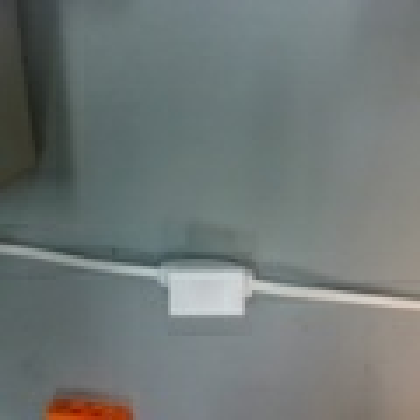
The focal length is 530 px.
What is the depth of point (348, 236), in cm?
31.1
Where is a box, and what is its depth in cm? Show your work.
Location: (208, 288)
Edge pixels: (169, 288), (250, 288)
Size in the image = 250 − 169 = 81 px
Real size ≈ 4.7 cm
Distance from the camera = focal length × real size / size in the image = 530 × 4.7 / 81 = 30.8 cm
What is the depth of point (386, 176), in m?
0.296
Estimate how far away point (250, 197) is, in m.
0.312
